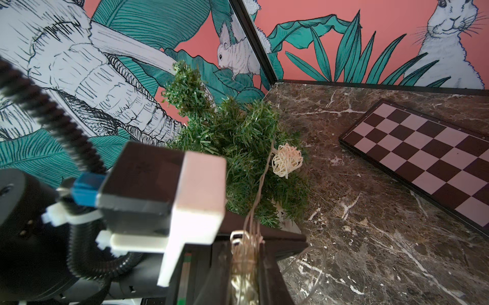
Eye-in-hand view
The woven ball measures 37 millimetres across.
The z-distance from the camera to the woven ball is 195 millimetres.
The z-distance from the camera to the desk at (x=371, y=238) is 340 millimetres.
